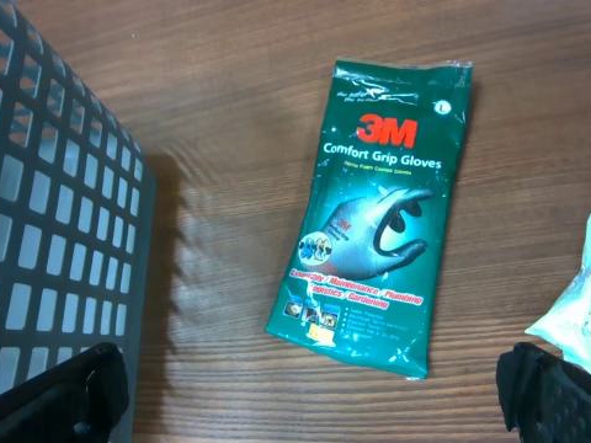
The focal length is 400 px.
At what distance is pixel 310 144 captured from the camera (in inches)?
16.44

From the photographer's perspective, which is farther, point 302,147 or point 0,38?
point 302,147

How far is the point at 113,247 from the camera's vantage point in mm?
346

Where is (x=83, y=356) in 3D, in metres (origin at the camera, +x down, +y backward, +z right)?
(0.028, -0.085, -0.044)

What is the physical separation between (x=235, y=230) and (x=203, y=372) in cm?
13.6

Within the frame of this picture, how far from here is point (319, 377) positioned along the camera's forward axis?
34.5 centimetres

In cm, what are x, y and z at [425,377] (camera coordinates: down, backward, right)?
(12.6, -31.7, 10.5)

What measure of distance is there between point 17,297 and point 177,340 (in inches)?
6.48

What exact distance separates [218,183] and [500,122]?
0.291m

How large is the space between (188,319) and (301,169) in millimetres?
184

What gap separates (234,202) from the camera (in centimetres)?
41.8

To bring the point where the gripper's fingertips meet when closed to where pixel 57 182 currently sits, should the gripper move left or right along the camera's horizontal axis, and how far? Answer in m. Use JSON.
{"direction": "left", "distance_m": 0.168}

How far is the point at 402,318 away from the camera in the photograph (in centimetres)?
32.8

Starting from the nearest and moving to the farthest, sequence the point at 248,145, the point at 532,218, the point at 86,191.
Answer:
the point at 86,191
the point at 532,218
the point at 248,145

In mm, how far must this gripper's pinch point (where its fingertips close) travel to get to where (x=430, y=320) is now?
260

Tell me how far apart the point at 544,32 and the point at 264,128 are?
1.012 feet

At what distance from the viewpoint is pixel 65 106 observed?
299 mm

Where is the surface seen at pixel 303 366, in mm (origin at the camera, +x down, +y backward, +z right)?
(127, -352, 8)

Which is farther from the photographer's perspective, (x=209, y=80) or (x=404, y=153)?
(x=209, y=80)

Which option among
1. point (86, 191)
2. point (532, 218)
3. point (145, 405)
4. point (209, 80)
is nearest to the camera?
point (86, 191)

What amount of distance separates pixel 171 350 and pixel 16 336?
0.520 ft

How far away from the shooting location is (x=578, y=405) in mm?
68

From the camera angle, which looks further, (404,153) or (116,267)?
(404,153)

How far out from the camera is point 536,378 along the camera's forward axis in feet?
0.268

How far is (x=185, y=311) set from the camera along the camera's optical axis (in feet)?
1.292

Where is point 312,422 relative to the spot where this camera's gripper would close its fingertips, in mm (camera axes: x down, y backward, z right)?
(136, -241, 10)

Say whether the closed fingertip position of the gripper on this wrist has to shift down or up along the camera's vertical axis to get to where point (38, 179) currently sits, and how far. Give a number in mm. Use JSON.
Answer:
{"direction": "up", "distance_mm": 62}
